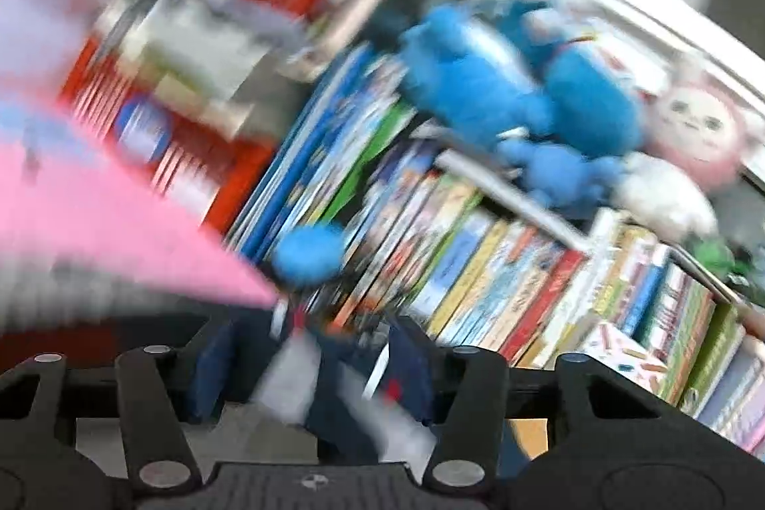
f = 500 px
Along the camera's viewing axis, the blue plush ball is 522 mm out.
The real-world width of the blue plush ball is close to 80 mm.
